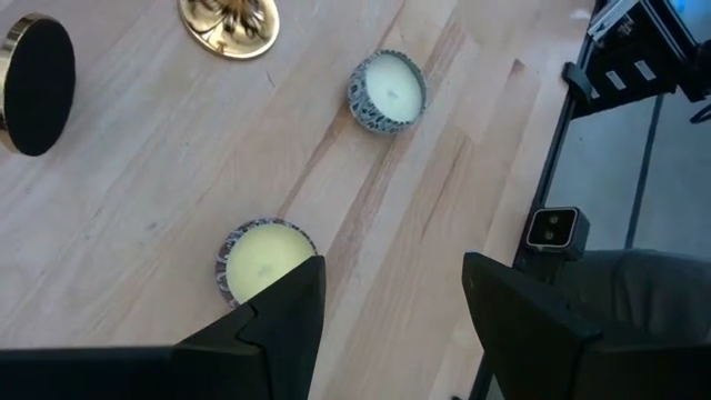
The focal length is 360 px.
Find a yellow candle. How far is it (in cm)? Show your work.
Pixel: (263, 261)
Endpoints: (217, 281), (298, 227)
Apparent size = sqrt((298 - 217)^2 + (281 - 227)^2) = 97 px
Physical size: about 5.6 cm
Distance = focal length * physical size / apparent size = 360 * 5.6 / 97 = 20.8 cm
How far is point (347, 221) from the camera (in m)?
0.283
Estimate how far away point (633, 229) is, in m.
2.030
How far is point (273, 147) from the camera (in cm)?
26.2
